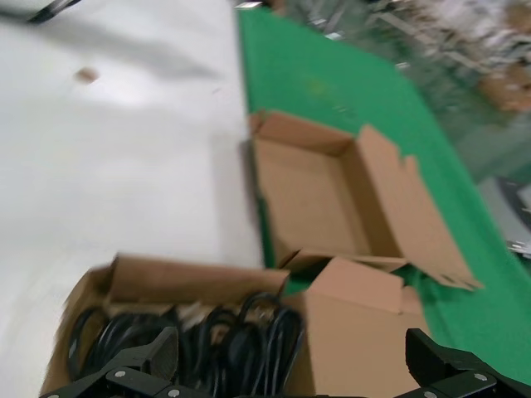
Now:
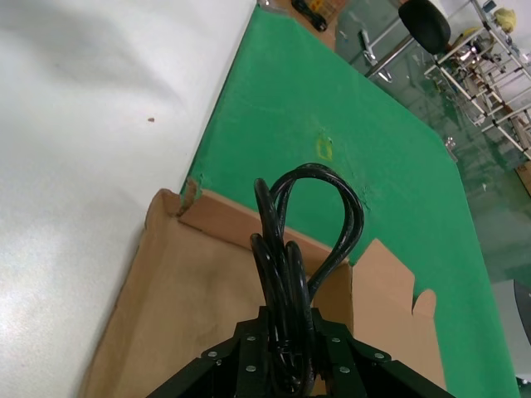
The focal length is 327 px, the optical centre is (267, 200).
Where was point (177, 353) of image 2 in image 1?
[285, 194]
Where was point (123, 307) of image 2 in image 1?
[261, 163]
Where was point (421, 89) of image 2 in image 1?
[371, 38]
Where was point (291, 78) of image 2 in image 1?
[279, 49]
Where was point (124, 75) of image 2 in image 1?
[192, 71]
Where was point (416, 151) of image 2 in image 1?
[378, 78]
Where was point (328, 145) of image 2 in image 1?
[318, 86]
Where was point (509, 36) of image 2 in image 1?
out of view
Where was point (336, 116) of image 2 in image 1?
[316, 67]
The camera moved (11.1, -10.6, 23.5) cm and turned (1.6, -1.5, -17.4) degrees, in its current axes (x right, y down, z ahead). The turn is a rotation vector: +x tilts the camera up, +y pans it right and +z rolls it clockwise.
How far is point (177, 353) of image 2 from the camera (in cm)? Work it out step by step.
Same point in image 1: (285, 194)
Lens distortion: small
Without the rotation = (285, 194) rotated by (-1.6, 1.5, 17.4) degrees = (293, 210)
Disparity in y = 210 - 353 = -143 px
Pixels from centre = 210 - 200 = 10 px
Depth = (focal length * move down - pixels from centre * move ahead) / disparity = (327 * (-10.6) - 10 * 23.5) / (-143) = (-3466.2 - 235) / (-143) = -3701.2 / (-143) = 25.9 cm
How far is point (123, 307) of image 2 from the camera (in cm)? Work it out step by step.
Same point in image 1: (261, 163)
Lens distortion: small
Without the rotation = (261, 163) rotated by (-1.6, 1.5, 17.4) degrees = (279, 173)
Disparity in x = 279 - 123 = 156 px
Pixels from centre = 279 - 267 = 12 px
Depth = (focal length * move right - pixels from centre * move ahead) / disparity = (327 * 11.1 - 12 * 23.5) / 156 = (3629.7 - 282) / 156 = 3347.7 / 156 = 21.5 cm
